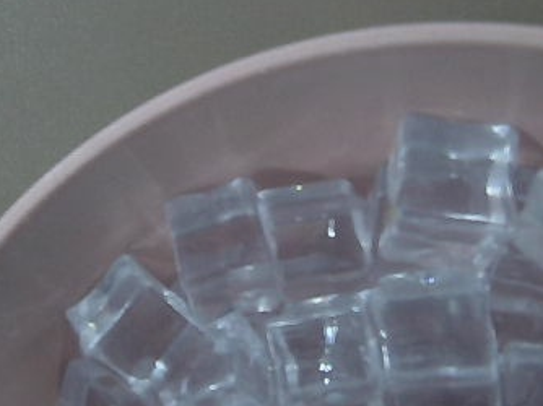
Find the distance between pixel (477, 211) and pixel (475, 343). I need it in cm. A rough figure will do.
3

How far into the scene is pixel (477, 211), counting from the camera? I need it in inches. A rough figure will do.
6

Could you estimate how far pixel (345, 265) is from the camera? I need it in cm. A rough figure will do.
16

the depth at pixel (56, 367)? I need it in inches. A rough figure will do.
6

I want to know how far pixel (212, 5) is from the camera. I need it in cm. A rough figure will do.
24

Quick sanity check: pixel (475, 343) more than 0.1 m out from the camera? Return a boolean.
True

